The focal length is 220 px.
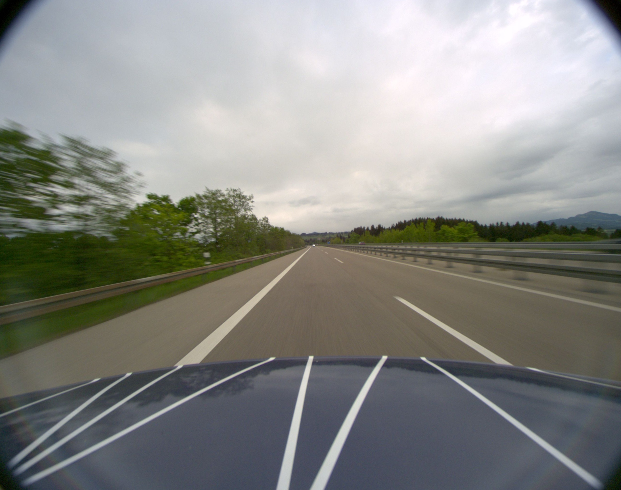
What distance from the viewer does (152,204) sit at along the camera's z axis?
2195 cm

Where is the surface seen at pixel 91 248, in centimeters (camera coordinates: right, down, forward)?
(-1106, 6, 1094)

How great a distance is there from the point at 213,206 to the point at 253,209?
11482mm

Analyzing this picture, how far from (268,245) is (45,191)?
42.5 meters

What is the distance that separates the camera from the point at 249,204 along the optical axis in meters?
35.6

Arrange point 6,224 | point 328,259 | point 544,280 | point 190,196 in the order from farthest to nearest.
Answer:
point 190,196 > point 328,259 > point 6,224 > point 544,280

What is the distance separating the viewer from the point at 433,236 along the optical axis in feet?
181

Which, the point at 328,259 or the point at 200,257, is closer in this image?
the point at 328,259

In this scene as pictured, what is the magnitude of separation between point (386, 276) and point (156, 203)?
79.9 feet

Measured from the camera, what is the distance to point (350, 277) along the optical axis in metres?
10.4

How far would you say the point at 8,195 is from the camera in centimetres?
902

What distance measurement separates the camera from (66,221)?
11.0 meters

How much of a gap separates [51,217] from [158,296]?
815cm

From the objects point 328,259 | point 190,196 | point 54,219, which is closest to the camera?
point 54,219

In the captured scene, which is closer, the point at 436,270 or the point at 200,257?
the point at 436,270

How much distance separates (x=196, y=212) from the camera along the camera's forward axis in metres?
27.5

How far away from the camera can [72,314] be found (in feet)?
15.0

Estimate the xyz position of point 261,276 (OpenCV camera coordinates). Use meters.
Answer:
(-2.75, 1.61, 11.90)

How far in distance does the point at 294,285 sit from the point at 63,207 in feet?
35.9

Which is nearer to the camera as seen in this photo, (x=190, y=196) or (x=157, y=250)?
(x=157, y=250)

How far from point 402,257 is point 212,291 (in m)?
16.9

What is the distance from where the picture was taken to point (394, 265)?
46.8 ft

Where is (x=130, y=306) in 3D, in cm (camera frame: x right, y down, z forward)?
(-509, 167, 613)
